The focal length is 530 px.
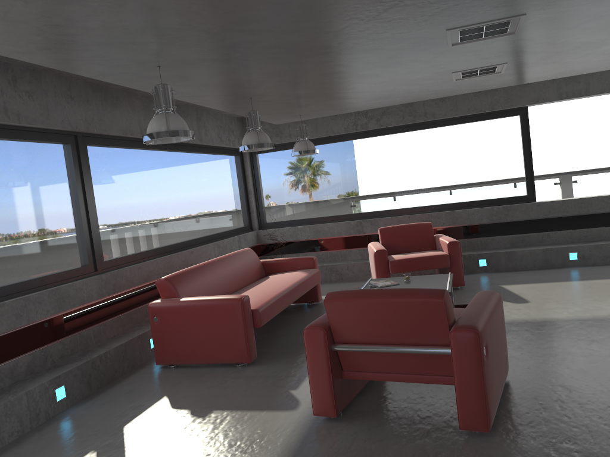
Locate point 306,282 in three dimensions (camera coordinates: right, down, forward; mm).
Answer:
(18, 664, 6509)

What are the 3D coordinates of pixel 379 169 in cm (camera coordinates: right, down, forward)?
(126, -101, 900)

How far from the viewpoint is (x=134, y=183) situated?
642cm

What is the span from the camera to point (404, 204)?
8.94m

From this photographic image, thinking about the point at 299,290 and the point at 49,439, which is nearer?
the point at 49,439

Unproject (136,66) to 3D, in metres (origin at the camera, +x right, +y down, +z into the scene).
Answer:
(-1.25, -1.20, 3.92)

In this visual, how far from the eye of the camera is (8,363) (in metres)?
4.31

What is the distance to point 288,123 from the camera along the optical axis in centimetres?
918

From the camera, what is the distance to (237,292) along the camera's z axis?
6176 mm

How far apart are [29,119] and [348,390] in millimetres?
3659

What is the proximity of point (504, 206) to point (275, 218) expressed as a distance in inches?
154

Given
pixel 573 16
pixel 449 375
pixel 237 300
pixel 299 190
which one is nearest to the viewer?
pixel 449 375

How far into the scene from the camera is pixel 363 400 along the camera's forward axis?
3872mm

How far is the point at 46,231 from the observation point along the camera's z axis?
5.03 meters

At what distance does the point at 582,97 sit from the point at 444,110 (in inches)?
78.6

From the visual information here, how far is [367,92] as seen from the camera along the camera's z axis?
6261 mm

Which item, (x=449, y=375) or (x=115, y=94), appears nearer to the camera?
(x=449, y=375)

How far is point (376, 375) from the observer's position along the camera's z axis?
3548 mm

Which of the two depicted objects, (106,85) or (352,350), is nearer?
(352,350)

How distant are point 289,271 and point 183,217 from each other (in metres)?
1.69

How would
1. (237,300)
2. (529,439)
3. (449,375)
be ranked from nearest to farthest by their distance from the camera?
(529,439), (449,375), (237,300)

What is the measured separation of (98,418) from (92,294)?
1524mm

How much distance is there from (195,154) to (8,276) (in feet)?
12.6
